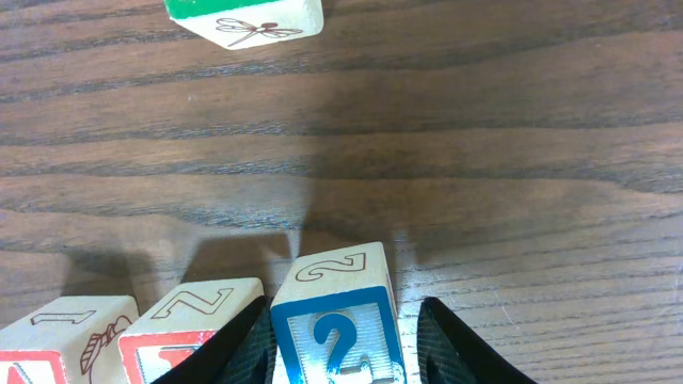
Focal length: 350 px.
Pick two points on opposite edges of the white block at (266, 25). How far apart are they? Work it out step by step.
Actual size ≈ 3.7 cm
Edges: (180, 25), (322, 25)
Size in the image = 322 - 180 = 142 px
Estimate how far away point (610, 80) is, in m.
0.095
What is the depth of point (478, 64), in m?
0.097
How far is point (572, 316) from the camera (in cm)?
11.0
